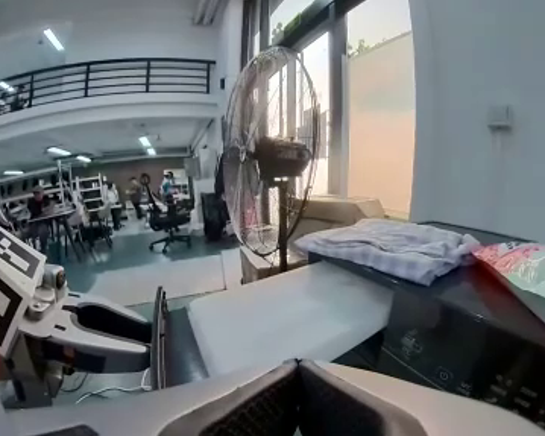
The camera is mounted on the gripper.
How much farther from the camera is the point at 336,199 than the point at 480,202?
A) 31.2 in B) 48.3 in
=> A) 31.2 in
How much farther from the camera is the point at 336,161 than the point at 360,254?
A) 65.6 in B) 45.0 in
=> A) 65.6 in
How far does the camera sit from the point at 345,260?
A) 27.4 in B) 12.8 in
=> B) 12.8 in
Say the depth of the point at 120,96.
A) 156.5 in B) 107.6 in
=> A) 156.5 in
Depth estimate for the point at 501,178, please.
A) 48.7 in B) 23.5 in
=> B) 23.5 in
